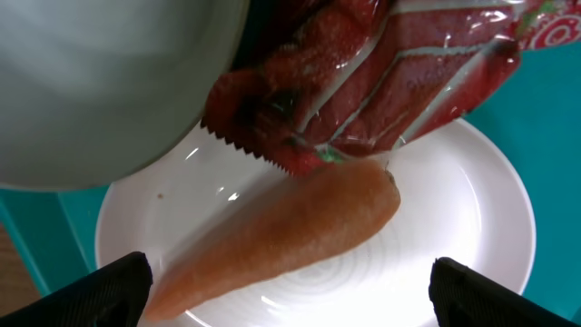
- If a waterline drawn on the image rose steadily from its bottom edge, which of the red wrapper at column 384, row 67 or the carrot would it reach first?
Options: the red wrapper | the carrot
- the carrot
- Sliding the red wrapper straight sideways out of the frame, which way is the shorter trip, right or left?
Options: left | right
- right
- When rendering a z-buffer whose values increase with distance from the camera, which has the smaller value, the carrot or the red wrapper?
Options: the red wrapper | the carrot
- the red wrapper
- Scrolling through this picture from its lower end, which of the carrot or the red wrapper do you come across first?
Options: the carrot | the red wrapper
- the carrot
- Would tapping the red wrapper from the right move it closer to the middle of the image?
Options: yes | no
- yes
